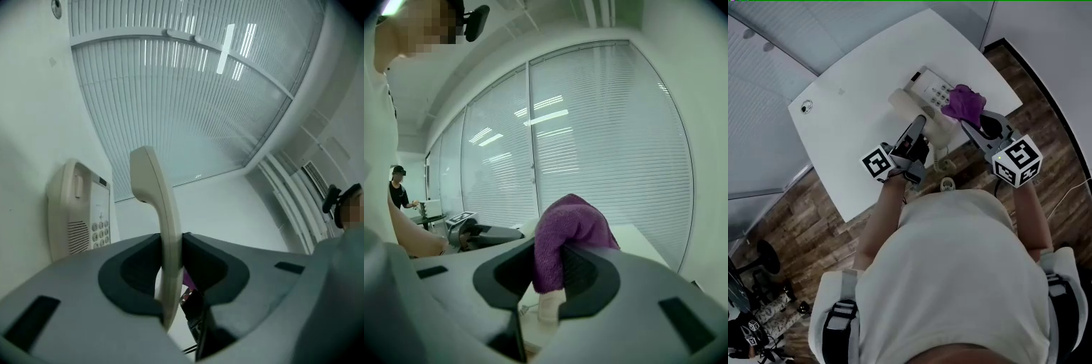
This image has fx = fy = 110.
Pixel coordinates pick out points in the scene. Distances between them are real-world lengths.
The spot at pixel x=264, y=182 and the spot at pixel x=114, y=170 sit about two hundred twenty-four centimetres from each other.
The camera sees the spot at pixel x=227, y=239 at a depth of one hundred three centimetres.
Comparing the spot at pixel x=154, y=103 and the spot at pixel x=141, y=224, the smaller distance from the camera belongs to the spot at pixel x=154, y=103.
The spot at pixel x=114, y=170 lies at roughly sixty-three centimetres from the camera.
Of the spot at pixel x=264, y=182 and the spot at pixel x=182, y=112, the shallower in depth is the spot at pixel x=182, y=112.
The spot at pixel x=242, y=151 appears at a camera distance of one hundred thirteen centimetres.
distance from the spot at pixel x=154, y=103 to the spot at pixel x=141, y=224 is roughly ninety-two centimetres
